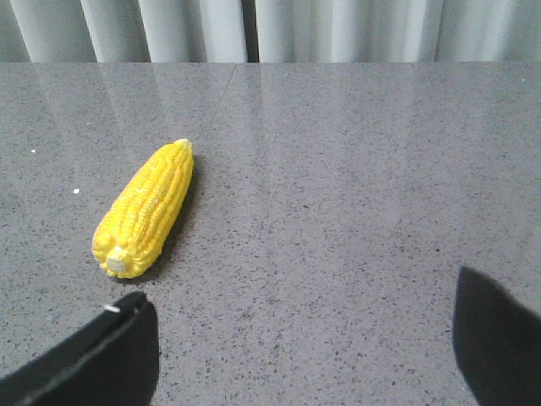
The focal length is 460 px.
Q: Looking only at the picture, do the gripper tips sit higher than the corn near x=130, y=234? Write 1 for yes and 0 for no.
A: 0.
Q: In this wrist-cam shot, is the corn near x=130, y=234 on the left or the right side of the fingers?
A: The answer is left.
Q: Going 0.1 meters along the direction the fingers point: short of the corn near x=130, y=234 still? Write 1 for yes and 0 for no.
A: 1
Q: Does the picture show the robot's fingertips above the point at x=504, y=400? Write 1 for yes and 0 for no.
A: 1.
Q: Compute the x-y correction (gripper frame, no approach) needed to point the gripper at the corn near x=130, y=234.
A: Shift 0.130 meters left and 0.079 meters down.
